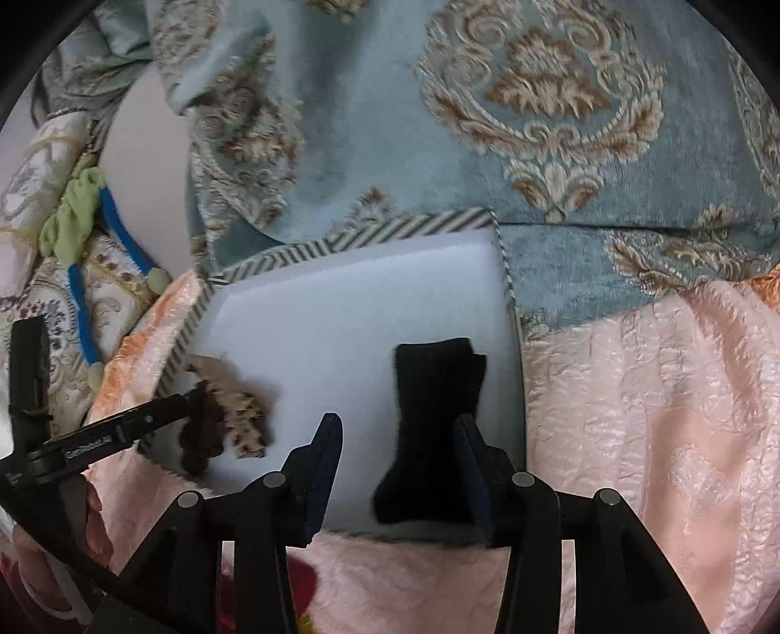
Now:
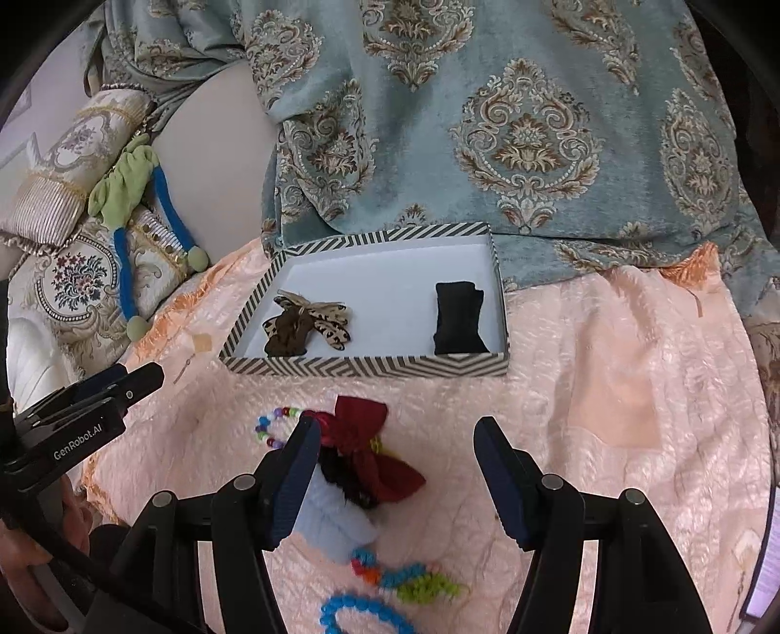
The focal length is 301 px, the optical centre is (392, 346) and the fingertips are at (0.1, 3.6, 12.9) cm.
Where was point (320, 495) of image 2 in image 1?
out of view
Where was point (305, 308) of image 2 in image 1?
[213, 387]
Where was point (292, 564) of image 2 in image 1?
out of view
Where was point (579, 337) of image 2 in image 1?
[654, 440]
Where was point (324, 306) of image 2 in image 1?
[232, 388]
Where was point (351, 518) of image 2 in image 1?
out of view
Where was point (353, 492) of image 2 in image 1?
out of view
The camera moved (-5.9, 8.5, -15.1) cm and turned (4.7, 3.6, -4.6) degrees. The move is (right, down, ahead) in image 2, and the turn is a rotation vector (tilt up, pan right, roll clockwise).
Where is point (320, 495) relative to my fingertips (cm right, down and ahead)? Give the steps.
Match in image 1: out of view, so can't triangulate
Depth ~ 18.6 cm
Right of the camera ~ -5.0 cm
Down from the camera ~ 10.3 cm
Offset = (right, down, depth) - fingertips = (-5.0, 10.3, 18.6) - (0.1, 3.6, 12.9) = (-5.1, 6.7, 5.7) cm
Between the fingers? no
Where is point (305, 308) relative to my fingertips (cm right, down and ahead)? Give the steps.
Match in image 1: (213, 387)
Lens distortion: too large to triangulate
Depth ~ 35.3 cm
Right of the camera ~ -10.6 cm
Down from the camera ~ -4.6 cm
Offset = (right, down, depth) - fingertips = (-10.6, -4.6, 35.3) - (0.1, 3.6, 12.9) = (-10.7, -8.2, 22.4) cm
Between the fingers? no
